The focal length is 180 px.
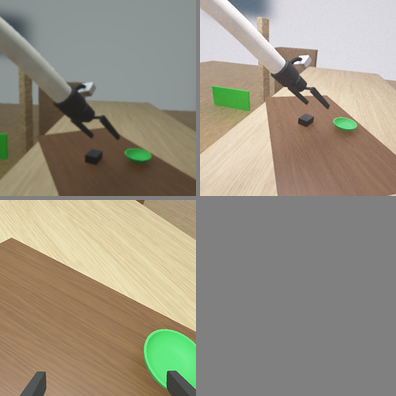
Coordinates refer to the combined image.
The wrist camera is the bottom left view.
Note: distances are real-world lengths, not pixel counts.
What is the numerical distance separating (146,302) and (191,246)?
273mm

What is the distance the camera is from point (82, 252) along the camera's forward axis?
1.192 ft

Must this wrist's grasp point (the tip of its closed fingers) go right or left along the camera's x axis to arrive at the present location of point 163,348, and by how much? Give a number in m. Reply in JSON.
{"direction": "right", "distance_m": 0.084}

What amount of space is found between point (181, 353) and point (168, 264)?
0.711 ft

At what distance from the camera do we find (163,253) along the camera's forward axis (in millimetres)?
426

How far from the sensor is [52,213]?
0.45 m

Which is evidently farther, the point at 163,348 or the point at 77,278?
the point at 77,278

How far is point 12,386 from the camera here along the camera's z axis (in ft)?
0.60

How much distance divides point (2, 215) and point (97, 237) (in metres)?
0.22

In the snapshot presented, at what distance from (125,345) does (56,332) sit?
0.311 ft

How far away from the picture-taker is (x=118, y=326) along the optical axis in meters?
0.26

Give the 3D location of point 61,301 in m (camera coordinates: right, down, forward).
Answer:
(-0.056, 0.005, 0.270)

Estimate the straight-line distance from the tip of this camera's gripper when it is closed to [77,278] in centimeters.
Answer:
19.8

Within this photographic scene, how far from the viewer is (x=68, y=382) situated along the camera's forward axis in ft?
0.65

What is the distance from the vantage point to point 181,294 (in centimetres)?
34.0

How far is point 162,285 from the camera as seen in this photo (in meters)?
0.35

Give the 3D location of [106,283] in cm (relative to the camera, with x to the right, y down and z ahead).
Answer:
(1.5, -2.5, 31.7)

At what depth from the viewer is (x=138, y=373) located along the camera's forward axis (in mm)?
222

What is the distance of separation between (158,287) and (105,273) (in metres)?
0.10

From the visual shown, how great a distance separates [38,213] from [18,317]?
309 mm

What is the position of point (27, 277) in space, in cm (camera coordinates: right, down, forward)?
(-11.7, -3.5, 28.8)
